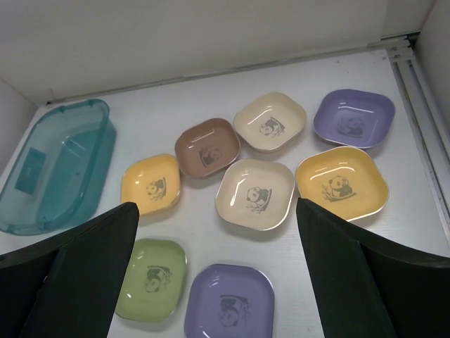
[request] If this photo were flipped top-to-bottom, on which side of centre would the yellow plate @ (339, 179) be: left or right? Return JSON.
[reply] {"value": "right"}
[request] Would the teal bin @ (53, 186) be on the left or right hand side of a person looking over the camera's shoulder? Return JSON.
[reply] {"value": "left"}
